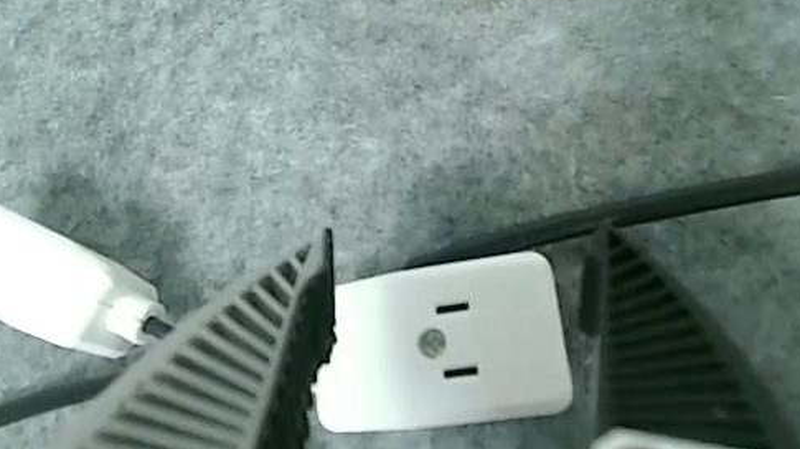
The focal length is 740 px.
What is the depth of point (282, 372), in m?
0.092
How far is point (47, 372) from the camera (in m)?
0.183
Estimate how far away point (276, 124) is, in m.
0.192
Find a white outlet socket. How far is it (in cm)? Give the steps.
Location: (452, 344)
Endpoints: (426, 268), (448, 424)
Size in pixels = √((448 - 426)² + (424 - 268)²) = 158 px
True size ≈ 2.9 cm
Distance from the camera = focal length · true size / size in pixels = 740 · 2.9 / 158 = 13.6 cm
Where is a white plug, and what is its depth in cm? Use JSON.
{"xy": [2, 261], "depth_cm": 16.0}
